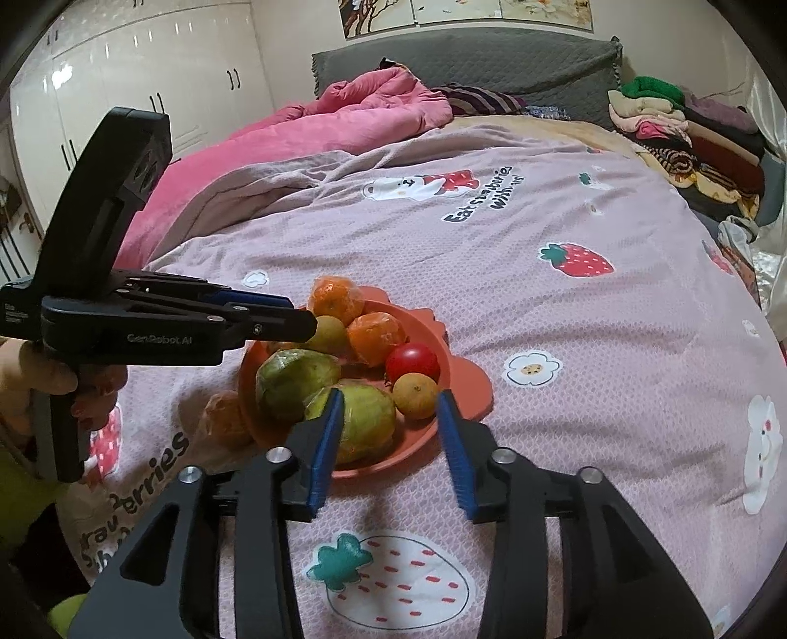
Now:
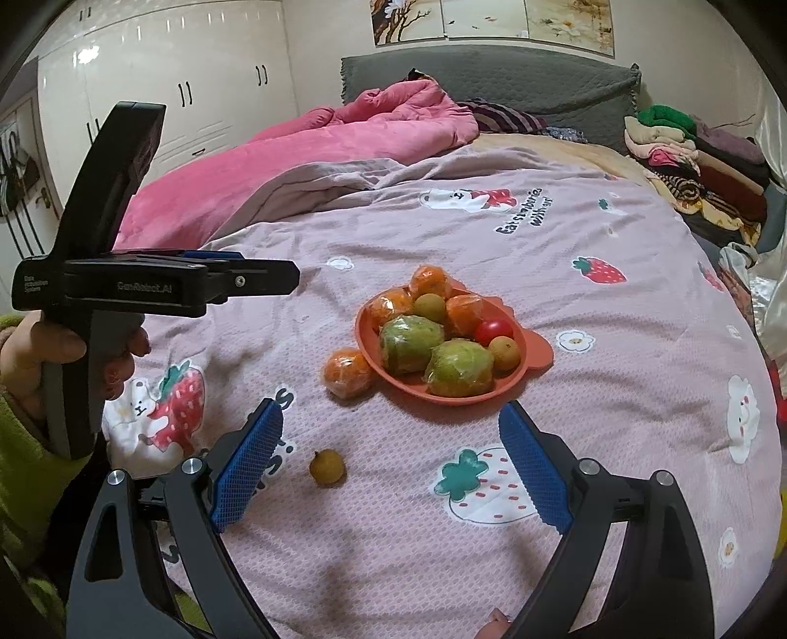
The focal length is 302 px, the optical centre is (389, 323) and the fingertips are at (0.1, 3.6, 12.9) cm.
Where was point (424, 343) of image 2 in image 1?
[301, 389]
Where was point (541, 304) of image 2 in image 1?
[488, 315]
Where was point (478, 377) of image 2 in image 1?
[362, 440]
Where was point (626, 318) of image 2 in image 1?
[611, 328]
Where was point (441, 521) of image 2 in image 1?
[314, 610]
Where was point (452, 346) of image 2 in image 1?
[328, 396]
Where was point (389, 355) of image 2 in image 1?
[260, 404]
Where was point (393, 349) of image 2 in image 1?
[262, 396]
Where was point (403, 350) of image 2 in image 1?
[272, 398]
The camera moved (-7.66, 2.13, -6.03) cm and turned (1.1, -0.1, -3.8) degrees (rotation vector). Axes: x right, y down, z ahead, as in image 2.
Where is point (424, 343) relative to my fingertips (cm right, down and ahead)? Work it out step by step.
Match in image 1: (301, 389)
Lens distortion: small
Corrected for the turn = (301, 389) rotated by (-1.1, 0.1, 3.8) degrees = (297, 389)
Parallax in x = 297 - 424 = -127 px
Pixels from centre = 297 - 389 = -92 px
Depth = (focal length * move right - pixels from centre * move ahead) / parallax = (302 * (-7.66) - (-92) * (-6.03)) / (-127) = (-2313.32 - 554.76) / (-127) = -2868.08 / (-127) = 22.6 cm
Right of the camera = (x - centre x) * depth / focal length = (424 - 389) * 22.6 / 302 = 2.6 cm
Down from the camera = (y - centre y) * depth / focal length = (343 - 323) * 22.6 / 302 = 1.5 cm
From the fingertips = (right, down, depth) - fingertips = (2.6, 1.5, 22.6) - (0.1, 3.6, 12.9) = (2.5, -2.1, 9.7) cm
If I closed now, would that point be between the fingertips? no
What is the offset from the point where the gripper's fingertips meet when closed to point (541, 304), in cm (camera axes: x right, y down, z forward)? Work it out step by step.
Match in image 1: (488, 315)
Lens distortion: too large to triangulate
Depth by eye ~ 26.4 cm
Right of the camera ~ 14.5 cm
Down from the camera ~ -1.8 cm
From the fingertips = (right, down, depth) - fingertips = (14.5, -1.8, 26.4) - (0.1, 3.6, 12.9) = (14.4, -5.4, 13.5) cm
If I closed now, would that point be between the fingertips? no
